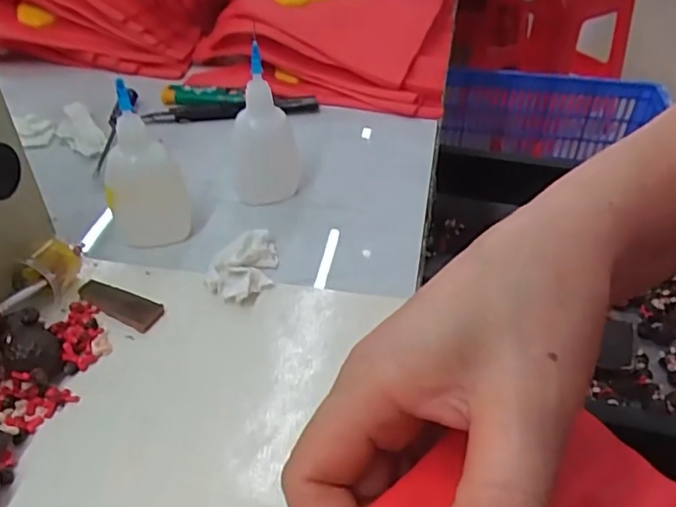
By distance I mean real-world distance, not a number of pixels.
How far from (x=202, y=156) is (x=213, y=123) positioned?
0.144ft

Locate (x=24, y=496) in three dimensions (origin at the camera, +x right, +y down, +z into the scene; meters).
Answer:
(-0.130, 0.101, 0.247)

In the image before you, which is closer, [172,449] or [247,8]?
[172,449]

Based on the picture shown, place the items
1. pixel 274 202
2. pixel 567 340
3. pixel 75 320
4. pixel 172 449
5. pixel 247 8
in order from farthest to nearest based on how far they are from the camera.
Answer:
pixel 247 8, pixel 274 202, pixel 75 320, pixel 172 449, pixel 567 340

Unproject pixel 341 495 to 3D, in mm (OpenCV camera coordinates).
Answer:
(1, 70, 171)

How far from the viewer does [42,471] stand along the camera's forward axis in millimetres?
255

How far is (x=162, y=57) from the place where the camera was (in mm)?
546

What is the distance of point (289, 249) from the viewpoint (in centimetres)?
36.3

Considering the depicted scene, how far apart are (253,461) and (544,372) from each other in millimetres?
148

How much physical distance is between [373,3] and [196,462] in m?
0.448

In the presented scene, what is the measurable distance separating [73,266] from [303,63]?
269 mm

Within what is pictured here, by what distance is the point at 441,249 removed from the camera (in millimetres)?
813

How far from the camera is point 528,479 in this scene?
149 mm

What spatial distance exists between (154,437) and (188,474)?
0.025 metres

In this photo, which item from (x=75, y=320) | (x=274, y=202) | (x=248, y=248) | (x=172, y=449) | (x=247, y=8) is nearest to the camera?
(x=172, y=449)

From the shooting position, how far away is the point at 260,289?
333 millimetres

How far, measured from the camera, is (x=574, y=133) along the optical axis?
1.481 m

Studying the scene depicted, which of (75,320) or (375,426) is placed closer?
(375,426)

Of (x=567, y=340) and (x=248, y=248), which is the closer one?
(x=567, y=340)

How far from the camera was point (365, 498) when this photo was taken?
0.184 metres

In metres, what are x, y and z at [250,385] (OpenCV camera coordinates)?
(-0.043, 0.064, 0.290)

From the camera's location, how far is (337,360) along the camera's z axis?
11.74 inches

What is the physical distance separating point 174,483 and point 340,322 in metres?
0.115
